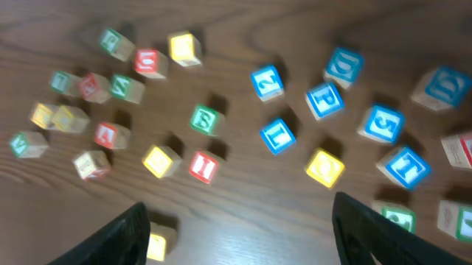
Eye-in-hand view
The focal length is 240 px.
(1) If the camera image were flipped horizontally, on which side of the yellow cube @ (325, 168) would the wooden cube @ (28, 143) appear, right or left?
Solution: Right.
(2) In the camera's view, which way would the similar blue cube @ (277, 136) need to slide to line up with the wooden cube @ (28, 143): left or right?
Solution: Left.
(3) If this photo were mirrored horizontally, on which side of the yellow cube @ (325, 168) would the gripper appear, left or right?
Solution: Right.
